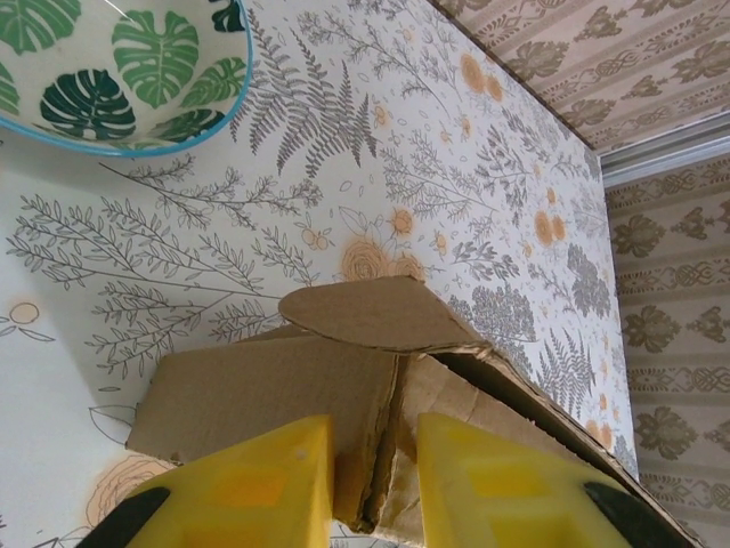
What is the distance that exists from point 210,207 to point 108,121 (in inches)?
2.27

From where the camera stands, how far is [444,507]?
0.207 ft

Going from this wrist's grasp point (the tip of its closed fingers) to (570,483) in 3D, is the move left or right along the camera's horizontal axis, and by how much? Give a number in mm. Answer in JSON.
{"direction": "right", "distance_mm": 27}

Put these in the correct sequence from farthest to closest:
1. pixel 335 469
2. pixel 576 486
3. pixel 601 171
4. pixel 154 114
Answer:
pixel 601 171 > pixel 154 114 > pixel 335 469 > pixel 576 486

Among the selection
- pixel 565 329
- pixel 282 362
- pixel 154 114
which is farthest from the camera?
pixel 565 329

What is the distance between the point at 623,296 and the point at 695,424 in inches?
7.57

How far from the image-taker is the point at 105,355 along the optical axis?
182 mm

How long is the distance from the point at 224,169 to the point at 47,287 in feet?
0.33

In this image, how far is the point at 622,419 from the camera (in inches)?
21.96

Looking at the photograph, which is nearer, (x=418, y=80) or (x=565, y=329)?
(x=418, y=80)

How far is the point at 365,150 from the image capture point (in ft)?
1.03

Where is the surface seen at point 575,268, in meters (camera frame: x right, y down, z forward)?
(0.249, -0.007, 0.534)

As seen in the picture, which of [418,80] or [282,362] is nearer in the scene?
[282,362]

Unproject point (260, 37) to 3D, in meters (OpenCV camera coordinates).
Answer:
(-0.065, -0.143, 0.266)

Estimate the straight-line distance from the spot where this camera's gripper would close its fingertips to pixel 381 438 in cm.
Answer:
0.5

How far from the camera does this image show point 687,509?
0.56 m

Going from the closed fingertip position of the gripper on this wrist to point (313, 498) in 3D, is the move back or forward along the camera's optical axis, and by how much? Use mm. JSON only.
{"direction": "back", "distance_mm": 28}

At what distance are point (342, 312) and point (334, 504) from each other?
44mm

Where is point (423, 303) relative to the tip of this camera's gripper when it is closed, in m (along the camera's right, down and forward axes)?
(0.012, -0.027, 0.020)

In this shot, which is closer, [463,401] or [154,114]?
[463,401]

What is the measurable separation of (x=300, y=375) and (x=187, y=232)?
5.12 inches

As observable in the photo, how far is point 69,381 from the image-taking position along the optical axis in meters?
0.17

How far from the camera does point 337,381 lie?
104 mm

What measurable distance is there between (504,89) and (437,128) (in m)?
0.16

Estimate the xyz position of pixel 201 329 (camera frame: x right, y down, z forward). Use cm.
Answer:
(-8.0, 2.6, 21.2)

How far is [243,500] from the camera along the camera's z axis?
0.235ft

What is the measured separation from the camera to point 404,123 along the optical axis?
13.75 inches
